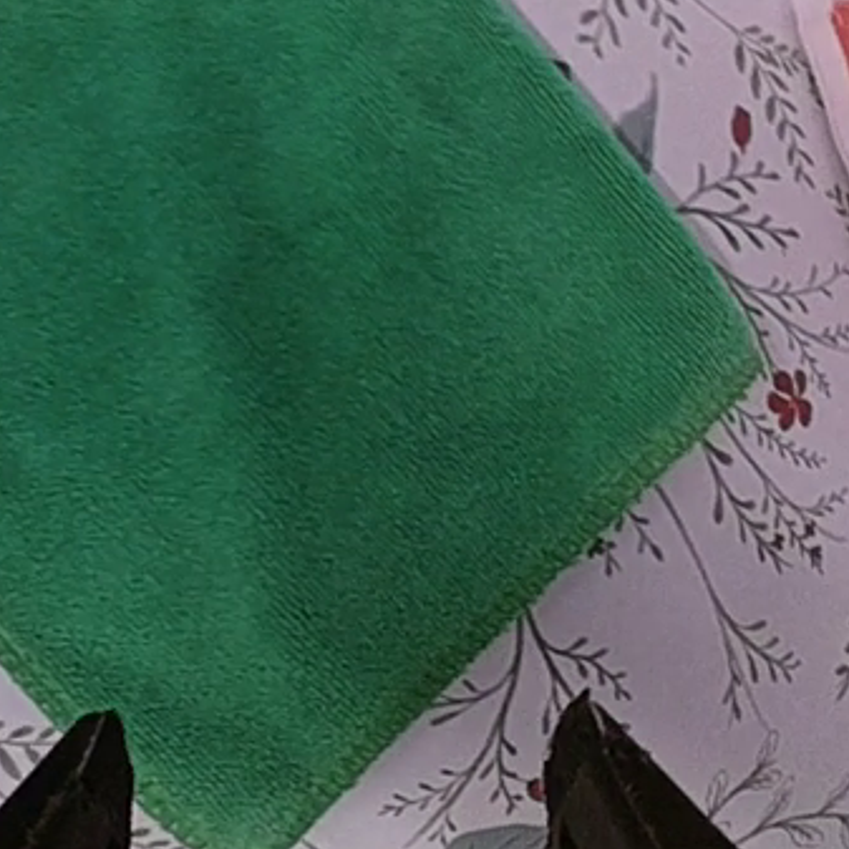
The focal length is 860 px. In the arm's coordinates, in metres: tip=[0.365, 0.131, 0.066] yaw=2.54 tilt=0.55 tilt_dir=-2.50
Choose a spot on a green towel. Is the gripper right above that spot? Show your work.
Green towel: pixel (220, 298)
Spot straight below the gripper: (285, 639)
Error right in the picture ≈ -0.009 m
Error up in the picture ≈ 0.059 m
Picture right, in the arm's axes = (cos(yaw), sin(yaw)) = (cos(2.54), sin(2.54)) = (-0.824, 0.566)
Picture up, in the arm's axes = (-sin(yaw), cos(yaw)) = (-0.566, -0.824)
Move = error right · picture right + error up · picture up = -0.009 · (-0.824, 0.566) + 0.059 · (-0.566, -0.824) = (-0.026, -0.054) m
New position = tip + move = (0.365, 0.131) + (-0.026, -0.054) = (0.339, 0.077) m
Length of the move = √((-0.026)² + (-0.054)²) = 0.060 m
Lined up (within 0.02 m)? 0.060 ≥ 0.02, so no
